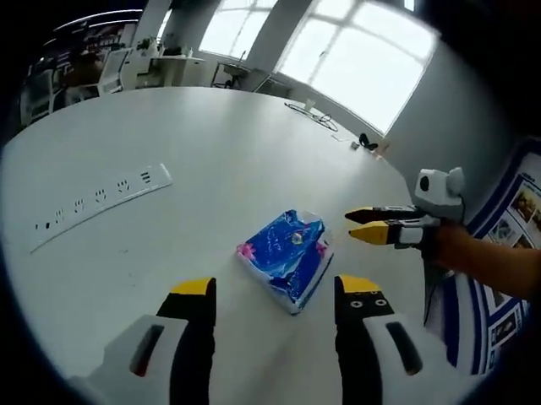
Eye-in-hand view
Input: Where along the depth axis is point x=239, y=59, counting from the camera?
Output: 226.7 cm
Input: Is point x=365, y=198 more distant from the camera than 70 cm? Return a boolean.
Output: False
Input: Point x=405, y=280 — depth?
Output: 30.8 cm
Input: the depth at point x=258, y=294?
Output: 18.6 cm
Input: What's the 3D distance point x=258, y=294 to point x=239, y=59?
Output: 330.0 cm
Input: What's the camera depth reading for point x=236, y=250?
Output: 21.6 cm
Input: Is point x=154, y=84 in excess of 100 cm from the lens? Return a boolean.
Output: True
